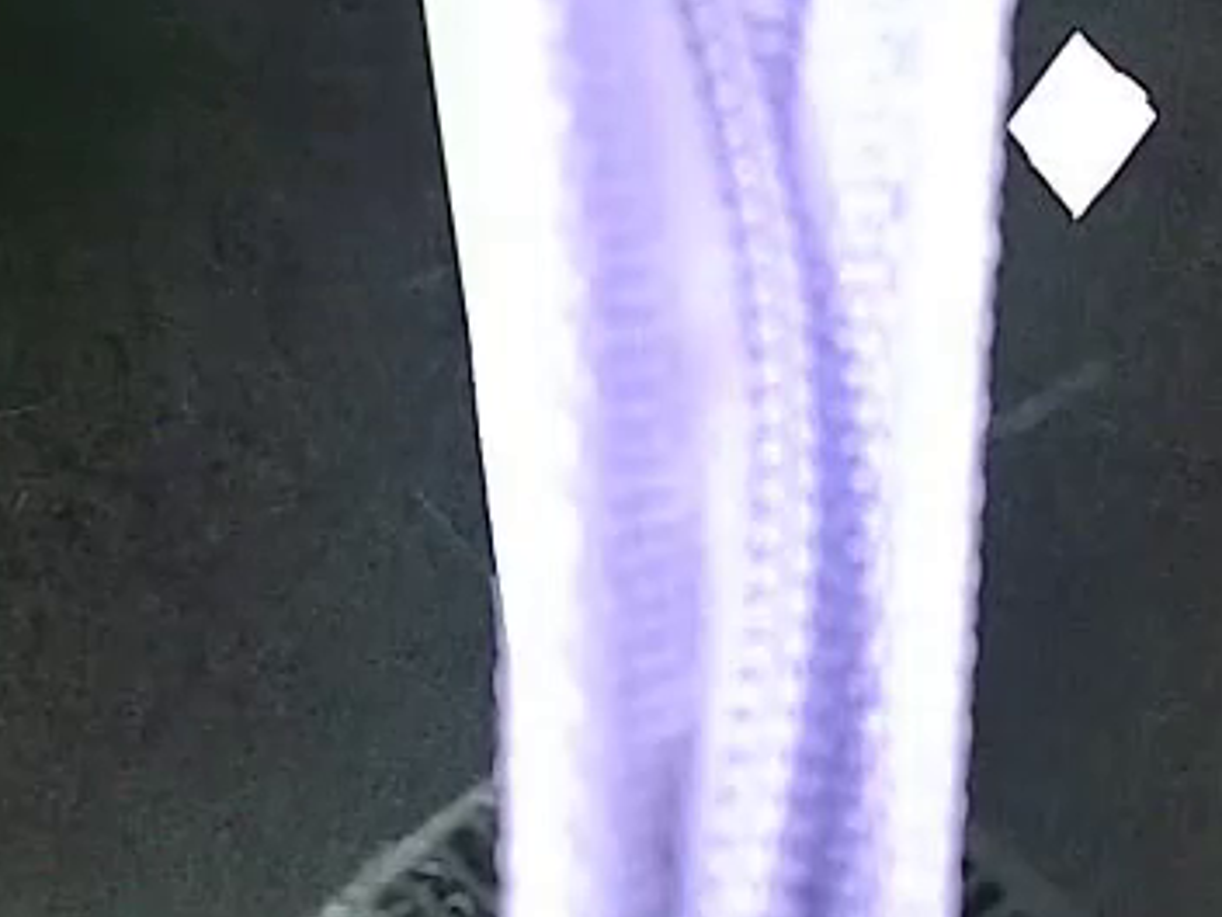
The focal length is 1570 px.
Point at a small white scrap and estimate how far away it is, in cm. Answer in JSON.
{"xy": [1084, 116], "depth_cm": 26.9}
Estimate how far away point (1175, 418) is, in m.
0.28
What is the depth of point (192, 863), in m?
0.25
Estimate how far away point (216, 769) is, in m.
0.25
